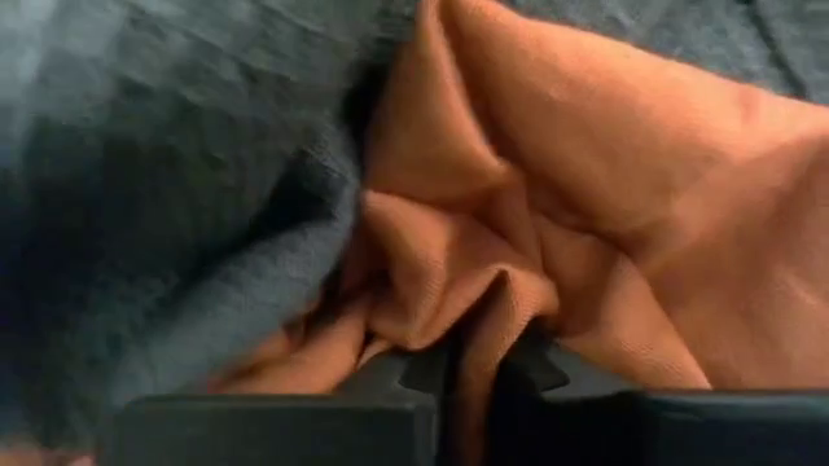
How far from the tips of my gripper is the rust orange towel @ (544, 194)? 37 mm.
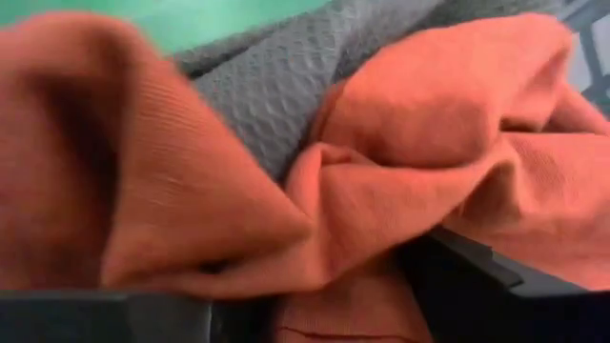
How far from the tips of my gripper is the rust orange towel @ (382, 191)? 48 mm.
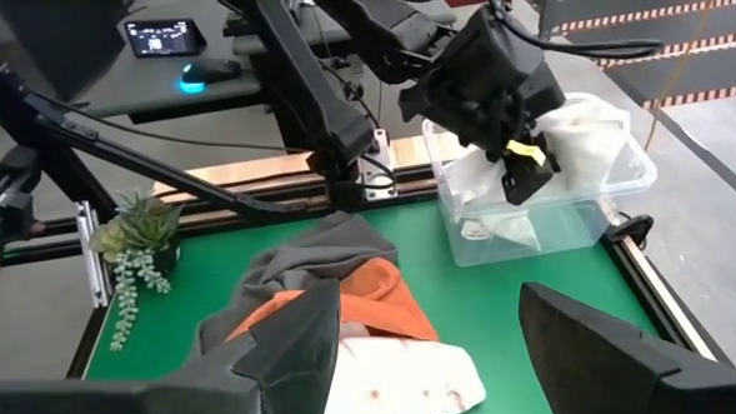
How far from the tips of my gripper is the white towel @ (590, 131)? 435 mm.
